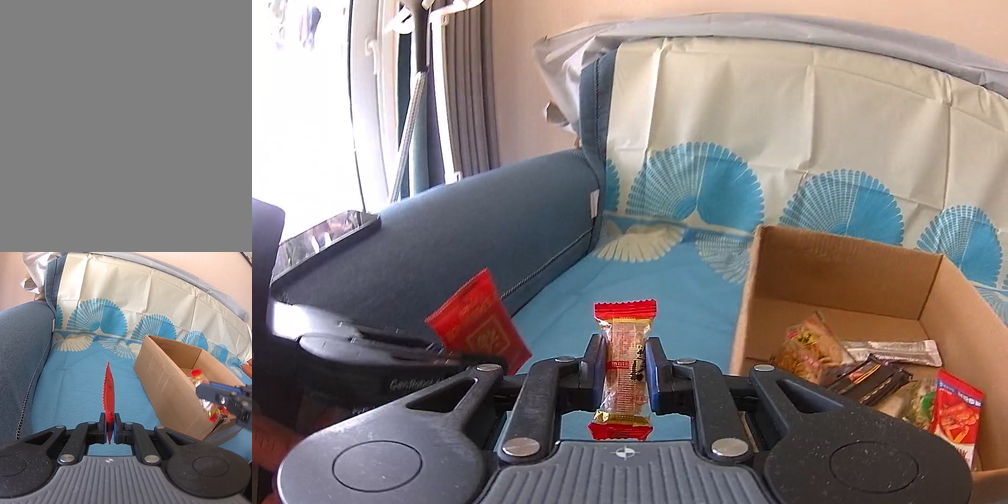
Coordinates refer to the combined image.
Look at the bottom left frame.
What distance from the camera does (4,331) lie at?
0.181m

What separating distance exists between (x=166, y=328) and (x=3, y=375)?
728mm

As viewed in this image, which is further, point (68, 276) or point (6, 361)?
point (68, 276)

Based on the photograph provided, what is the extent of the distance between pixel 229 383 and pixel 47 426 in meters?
0.548

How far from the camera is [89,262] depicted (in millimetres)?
470

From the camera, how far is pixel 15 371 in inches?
6.99

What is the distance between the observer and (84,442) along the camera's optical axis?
74mm

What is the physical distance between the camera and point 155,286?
0.603m

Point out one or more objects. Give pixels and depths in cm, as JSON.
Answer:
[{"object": "open cardboard box", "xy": [164, 387], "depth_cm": 33.0}, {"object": "flat red snack packet", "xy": [109, 395], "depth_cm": 12.0}, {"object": "candy", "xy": [200, 378], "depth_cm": 16.7}]

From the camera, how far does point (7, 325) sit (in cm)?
20.0

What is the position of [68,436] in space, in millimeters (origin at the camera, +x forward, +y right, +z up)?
(88, -39, -41)

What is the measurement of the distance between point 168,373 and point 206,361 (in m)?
0.309

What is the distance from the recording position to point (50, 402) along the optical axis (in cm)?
28.4

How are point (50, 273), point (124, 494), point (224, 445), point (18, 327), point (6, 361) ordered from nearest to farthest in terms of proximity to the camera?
point (124, 494)
point (6, 361)
point (18, 327)
point (224, 445)
point (50, 273)

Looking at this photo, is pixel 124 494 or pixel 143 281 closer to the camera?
pixel 124 494

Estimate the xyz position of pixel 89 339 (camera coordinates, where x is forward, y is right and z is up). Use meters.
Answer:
(0.591, -0.154, 0.166)

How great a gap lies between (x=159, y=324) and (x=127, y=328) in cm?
17.8

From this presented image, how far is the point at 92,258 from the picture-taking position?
468 millimetres
